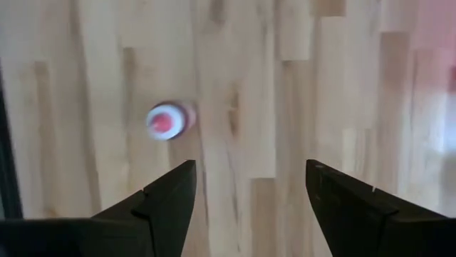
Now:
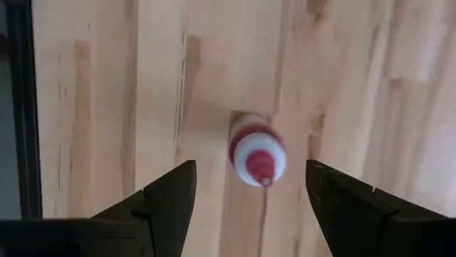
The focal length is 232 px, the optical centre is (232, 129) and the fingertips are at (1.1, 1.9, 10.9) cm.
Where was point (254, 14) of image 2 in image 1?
[171, 27]
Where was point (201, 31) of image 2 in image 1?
[134, 44]
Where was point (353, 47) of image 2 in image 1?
[250, 42]
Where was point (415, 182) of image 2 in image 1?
[316, 137]
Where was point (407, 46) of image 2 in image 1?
[289, 36]
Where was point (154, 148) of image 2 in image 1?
[109, 136]
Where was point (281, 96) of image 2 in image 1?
[201, 85]
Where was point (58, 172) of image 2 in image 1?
[30, 165]
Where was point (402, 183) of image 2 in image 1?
[306, 141]
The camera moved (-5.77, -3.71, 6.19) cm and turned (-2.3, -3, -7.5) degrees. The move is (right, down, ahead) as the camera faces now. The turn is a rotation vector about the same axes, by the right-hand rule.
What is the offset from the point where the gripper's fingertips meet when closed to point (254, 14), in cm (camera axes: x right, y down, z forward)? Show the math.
Match in image 1: (171, 27)
Lens distortion: small
Without the rotation = (171, 27) rotated by (2.3, 3, 7.5) degrees = (197, 10)
Parallax in x = 197 − 254 = -57 px
Pixels from centre = 197 − 232 = -35 px
Depth = (focal length × move right − pixels from centre × move ahead) / parallax = (232 × (-5.77) − (-35) × 6.19) / (-57) = (-1338.64 − (-216.65)) / (-57) = -1121.99 / (-57) = 19.7 cm
Right of the camera = (x − centre x) × depth / focal length = (254 − 232) × 19.7 / 232 = 1.9 cm
Down from the camera = (y − centre y) × depth / focal length = (14 − 129) × 19.7 / 232 = -9.8 cm
From the fingertips = (right, down, depth) − fingertips = (1.9, -9.8, 19.7) − (1.1, 1.9, 10.9) = (0.8, -11.7, 8.8) cm
Between the fingers? no
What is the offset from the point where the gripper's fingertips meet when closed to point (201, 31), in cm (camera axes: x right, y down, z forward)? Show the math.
Match in image 1: (134, 44)
Lens distortion: small
Without the rotation = (134, 44) rotated by (2.3, 3, 7.5) degrees = (159, 24)
Parallax in x = 159 − 201 = -42 px
Pixels from centre = 159 − 232 = -73 px
Depth = (focal length × move right − pixels from centre × move ahead) / parallax = (232 × (-5.77) − (-73) × 6.19) / (-42) = (-1338.64 − (-451.87)) / (-42) = -886.77 / (-42) = 21.1 cm
Right of the camera = (x − centre x) × depth / focal length = (201 − 232) × 21.1 / 232 = -2.8 cm
Down from the camera = (y − centre y) × depth / focal length = (31 − 129) × 21.1 / 232 = -8.9 cm
From the fingertips = (right, down, depth) − fingertips = (-2.8, -8.9, 21.1) − (1.1, 1.9, 10.9) = (-3.9, -10.8, 10.2) cm
Between the fingers? no
